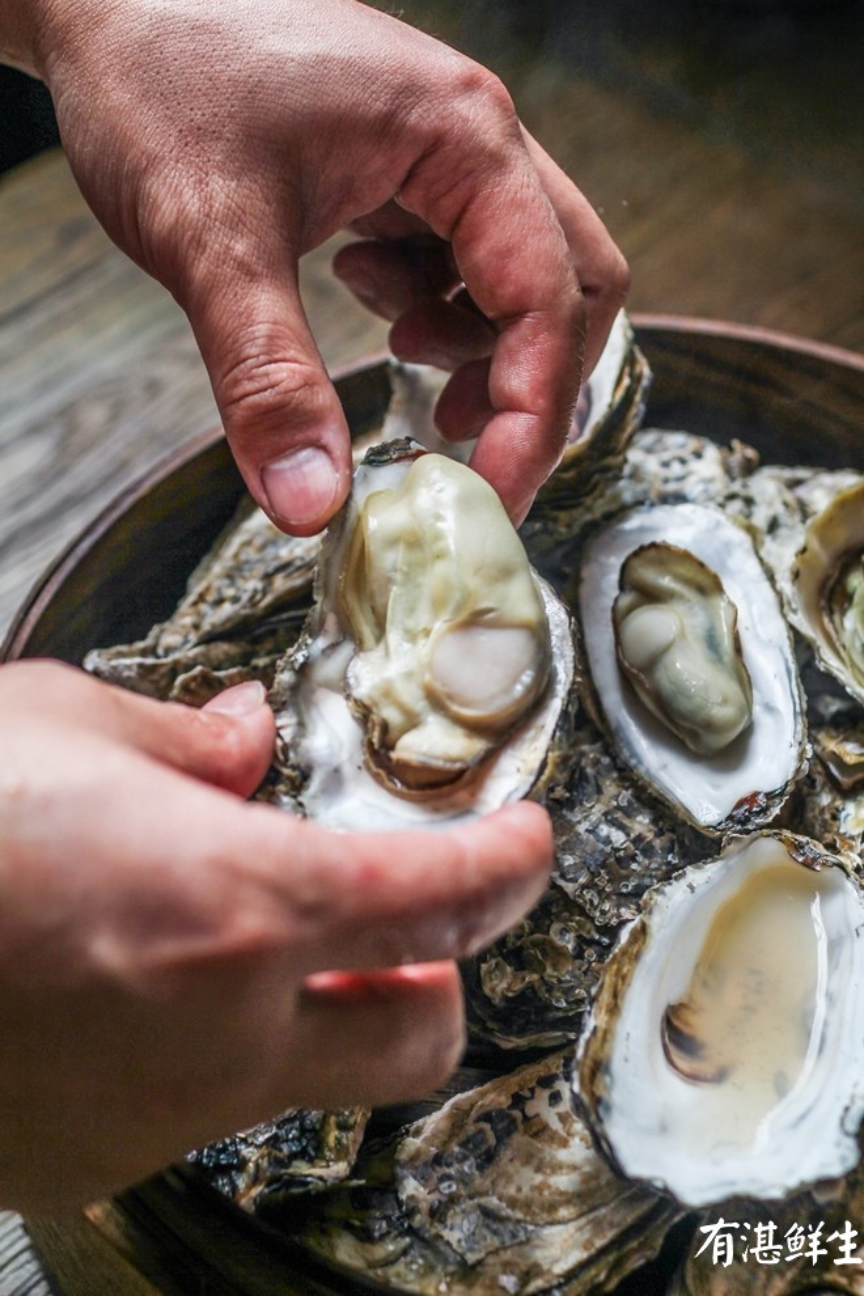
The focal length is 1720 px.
Question: Report the point-to-point distance between the raw oyster seen at x=420, y=656 and point x=587, y=776. Tell me briefly.
Answer: Straight line: 2.6 in.

Question: Is point x=587, y=776 more distant from the camera than 30 in? Return a boolean.
Answer: False

Question: how far point x=216, y=928 from point x=396, y=767
Tell me briefly.
Answer: About 3.2 in, straight-line.

Question: 6 in: is the raw oyster seen at x=420, y=656 farther than that from the camera? Return a boolean.
Answer: True

Question: For this photo, is point x=177, y=920 or point x=396, y=767 closer to the camera? Answer in a sentence.
Answer: It looks like point x=177, y=920 is nearer.

Question: How far from the camera would you say point x=216, y=928 is? Answer in a sentence.
Answer: That's 10.5 in.

